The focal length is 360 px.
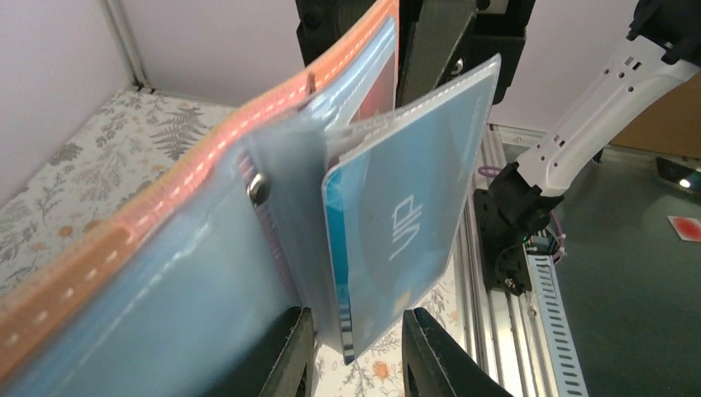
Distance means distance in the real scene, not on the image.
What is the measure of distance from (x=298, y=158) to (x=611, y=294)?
660mm

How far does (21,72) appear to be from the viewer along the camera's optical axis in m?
0.547

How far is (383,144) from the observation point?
0.231 feet

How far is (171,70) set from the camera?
78.9 centimetres

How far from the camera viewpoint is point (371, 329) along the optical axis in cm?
11.4

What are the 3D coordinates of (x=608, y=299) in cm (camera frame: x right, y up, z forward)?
(39.8, -15.8, 54.8)

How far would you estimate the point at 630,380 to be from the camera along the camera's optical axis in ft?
1.551

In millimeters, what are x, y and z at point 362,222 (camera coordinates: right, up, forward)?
(2, -6, 79)

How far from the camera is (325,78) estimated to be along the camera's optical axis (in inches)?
2.84

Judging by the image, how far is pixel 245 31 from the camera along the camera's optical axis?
2.325ft

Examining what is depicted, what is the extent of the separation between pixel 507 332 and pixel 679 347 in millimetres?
253

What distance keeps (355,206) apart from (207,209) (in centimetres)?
3.0

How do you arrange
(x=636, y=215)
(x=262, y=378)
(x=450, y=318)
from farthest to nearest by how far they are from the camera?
(x=636, y=215), (x=450, y=318), (x=262, y=378)

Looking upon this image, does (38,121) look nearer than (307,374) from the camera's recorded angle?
No

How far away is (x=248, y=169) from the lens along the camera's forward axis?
64mm

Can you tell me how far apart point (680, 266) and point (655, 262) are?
1.62 inches

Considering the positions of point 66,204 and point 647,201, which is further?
point 647,201

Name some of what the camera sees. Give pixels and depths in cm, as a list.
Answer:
- bright blue card (388, 249): 9.4 cm
